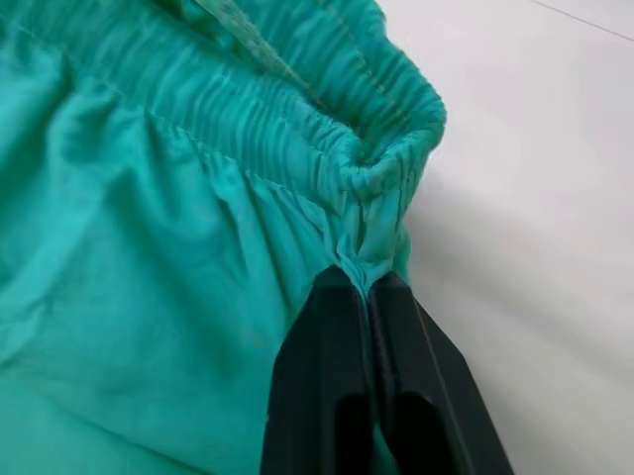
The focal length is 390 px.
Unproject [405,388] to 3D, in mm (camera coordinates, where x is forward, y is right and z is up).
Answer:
(60, 14, -23)

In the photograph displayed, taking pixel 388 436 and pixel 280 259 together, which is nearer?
pixel 388 436

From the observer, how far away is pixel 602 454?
0.374ft

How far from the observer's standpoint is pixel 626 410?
0.392ft

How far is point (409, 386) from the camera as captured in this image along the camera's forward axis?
0.06 meters

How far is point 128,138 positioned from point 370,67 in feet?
0.23

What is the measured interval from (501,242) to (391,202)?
85 millimetres

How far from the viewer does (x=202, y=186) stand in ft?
0.36

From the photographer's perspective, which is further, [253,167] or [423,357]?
[253,167]

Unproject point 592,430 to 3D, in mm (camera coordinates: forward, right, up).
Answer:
(117, 85, -59)

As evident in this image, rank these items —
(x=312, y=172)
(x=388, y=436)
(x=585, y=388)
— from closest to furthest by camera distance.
(x=388, y=436), (x=312, y=172), (x=585, y=388)

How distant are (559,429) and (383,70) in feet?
0.38

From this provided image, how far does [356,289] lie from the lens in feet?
0.25

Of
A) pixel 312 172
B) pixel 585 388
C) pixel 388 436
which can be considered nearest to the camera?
pixel 388 436

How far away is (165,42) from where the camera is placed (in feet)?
0.36

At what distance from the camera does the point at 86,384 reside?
0.09 m

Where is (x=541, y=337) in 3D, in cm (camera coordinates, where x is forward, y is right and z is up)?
(13.0, 7.7, -3.4)

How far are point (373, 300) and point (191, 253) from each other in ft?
0.18

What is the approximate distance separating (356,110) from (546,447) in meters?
0.11

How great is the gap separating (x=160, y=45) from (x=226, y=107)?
0.089 feet

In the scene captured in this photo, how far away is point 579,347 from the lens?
0.13 metres

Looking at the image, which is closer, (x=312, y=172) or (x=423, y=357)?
(x=423, y=357)

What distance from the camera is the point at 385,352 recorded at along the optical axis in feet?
0.21
